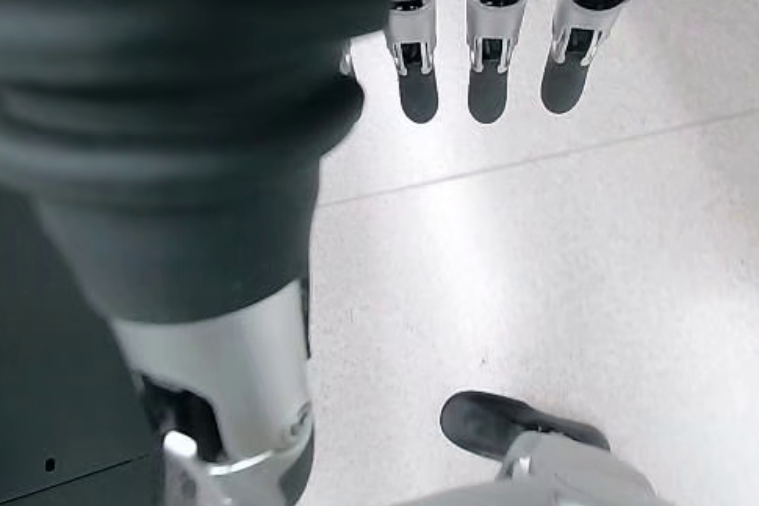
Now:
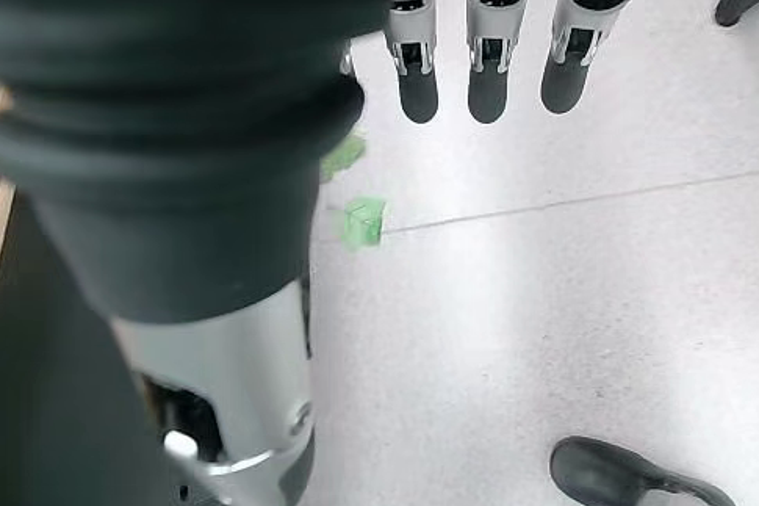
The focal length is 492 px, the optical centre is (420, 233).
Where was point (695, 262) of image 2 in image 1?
[575, 229]
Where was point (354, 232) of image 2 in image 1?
hidden
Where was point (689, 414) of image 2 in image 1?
[567, 377]
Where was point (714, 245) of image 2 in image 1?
[594, 211]
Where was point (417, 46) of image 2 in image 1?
on the gripper
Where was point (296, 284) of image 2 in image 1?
on the gripper
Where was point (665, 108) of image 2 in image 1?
hidden
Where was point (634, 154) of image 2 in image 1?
[519, 124]
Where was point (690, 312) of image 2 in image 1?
[570, 278]
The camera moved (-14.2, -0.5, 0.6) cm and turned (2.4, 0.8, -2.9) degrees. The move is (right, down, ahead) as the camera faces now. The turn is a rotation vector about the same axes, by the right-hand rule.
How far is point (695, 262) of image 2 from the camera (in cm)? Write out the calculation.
Same point in image 1: (575, 229)
Lens distortion: small
With the camera's turn undone = (575, 229) rotated by (-2.4, -0.8, 2.9) degrees = (567, 257)
Disparity in x = 567 - 695 = -128 px
Pixels from centre = 567 - 420 = 147 px
Depth = (focal length * move right - pixels from centre * move ahead) / disparity = (492 * (-14.2) - 147 * 0.6) / (-128) = (-6986.4 - 88.2) / (-128) = -7074.6 / (-128) = 55.3 cm
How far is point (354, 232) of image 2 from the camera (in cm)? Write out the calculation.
Same point in image 1: hidden, so can't triangulate
Depth ~ 64.4 cm
